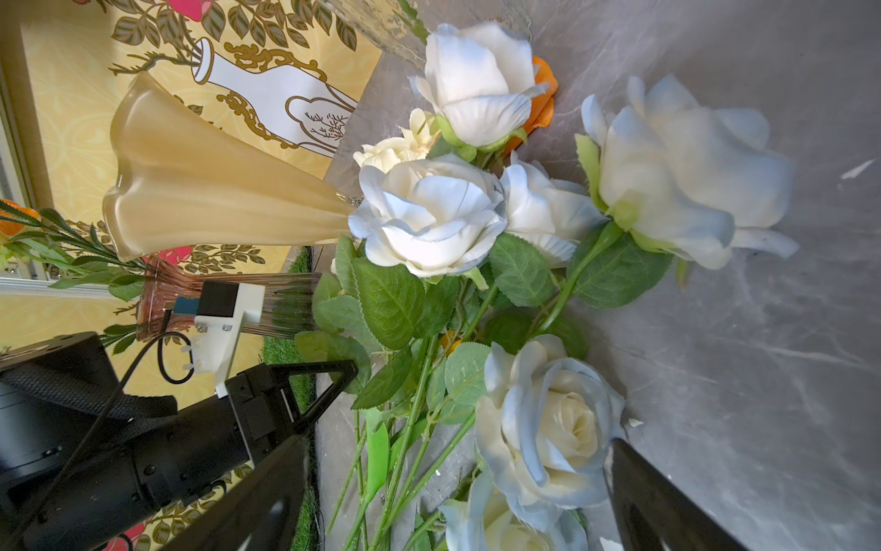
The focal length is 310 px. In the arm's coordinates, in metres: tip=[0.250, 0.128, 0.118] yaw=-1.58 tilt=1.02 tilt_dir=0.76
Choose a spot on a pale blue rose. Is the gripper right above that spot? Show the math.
Pale blue rose: pixel (548, 430)
Going straight down, the gripper lands at: (585, 414)
Gap right in the image ≈ -0.010 m
Gap up in the image ≈ -0.005 m
Image right, in the arm's axes = (cos(yaw), sin(yaw)) = (cos(-1.58), sin(-1.58)) = (-0.009, -1.000)
Image up, in the arm's axes = (-sin(yaw), cos(yaw)) = (1.000, -0.009)
Move = gap right * image right + gap up * image up = -0.010 * (-0.009, -1.000) + (-0.005) * (1.000, -0.009) = (-0.005, 0.010) m
Goal = tip + move = (0.250, 0.128) + (-0.005, 0.010) = (0.245, 0.138) m
Length of the move = sqrt((-0.005)^2 + 0.010^2) = 0.011 m
Lined up (within 0.02 m)? 0.011 < 0.02, so yes
